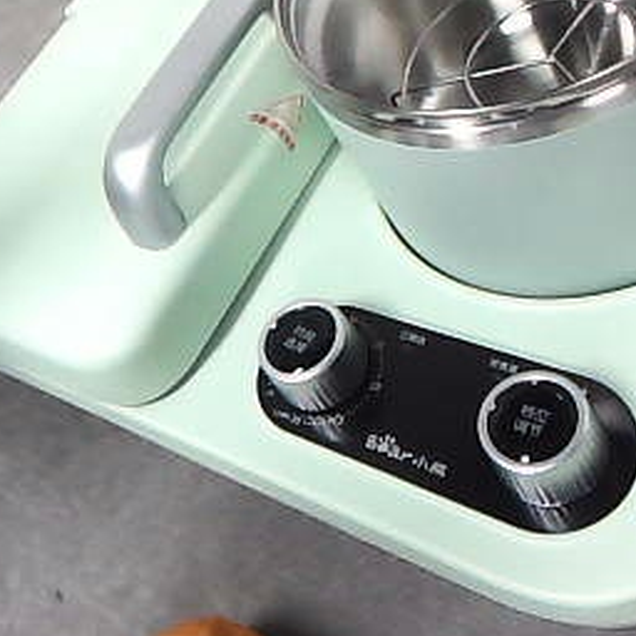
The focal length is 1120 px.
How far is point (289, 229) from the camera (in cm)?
43.4
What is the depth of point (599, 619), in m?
0.31
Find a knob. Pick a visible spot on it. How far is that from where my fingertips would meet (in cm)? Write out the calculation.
Where the fingertips would meet: at (267, 432), depth ≈ 12.3 cm
Knob: at (314, 351), depth ≈ 36.8 cm
Forward = object depth − fingertip depth = 36.8 − 12.3 = 24.5 cm
Right of the fingertips ≈ 1.7 cm
Down from the fingertips ≈ 3.2 cm
Distance = √(forward² + right² + down²) = √(24.5² + 1.7² + 3.2²) = 24.8 cm
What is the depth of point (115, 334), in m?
0.40
